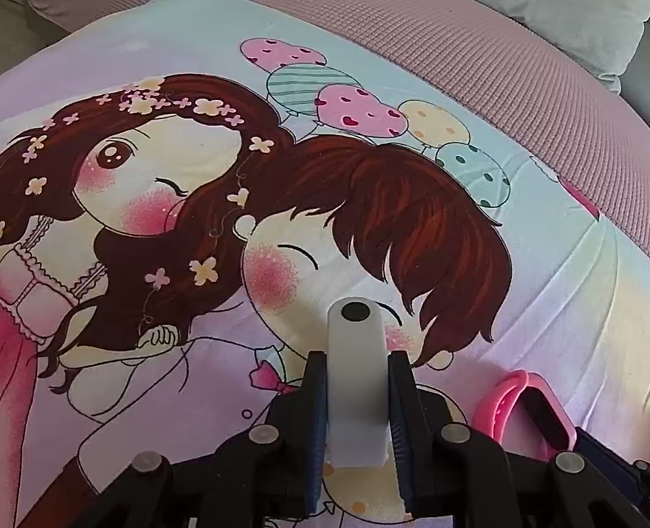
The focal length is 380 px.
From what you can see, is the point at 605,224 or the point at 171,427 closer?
the point at 171,427

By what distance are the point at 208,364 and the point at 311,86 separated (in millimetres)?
188

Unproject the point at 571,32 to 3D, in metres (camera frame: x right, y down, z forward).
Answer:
(0.425, -0.414, 0.470)

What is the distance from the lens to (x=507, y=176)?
0.241m

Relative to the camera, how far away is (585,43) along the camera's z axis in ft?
1.542

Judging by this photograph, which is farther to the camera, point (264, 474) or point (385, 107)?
point (385, 107)

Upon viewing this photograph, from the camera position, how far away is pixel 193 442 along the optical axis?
124 mm

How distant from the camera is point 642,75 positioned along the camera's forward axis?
1.656ft

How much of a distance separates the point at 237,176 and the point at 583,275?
0.729 feet

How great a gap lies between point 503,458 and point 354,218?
0.138m

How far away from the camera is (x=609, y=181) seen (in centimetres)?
30.9

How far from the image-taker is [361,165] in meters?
0.206

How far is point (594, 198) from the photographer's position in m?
0.290

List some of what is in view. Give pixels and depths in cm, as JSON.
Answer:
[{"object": "blanket", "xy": [45, 397], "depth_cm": 11.3}]

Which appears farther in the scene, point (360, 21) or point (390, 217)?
point (360, 21)

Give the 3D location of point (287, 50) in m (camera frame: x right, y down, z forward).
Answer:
(-0.032, -0.163, 0.258)

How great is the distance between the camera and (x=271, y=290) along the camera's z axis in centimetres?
16.1
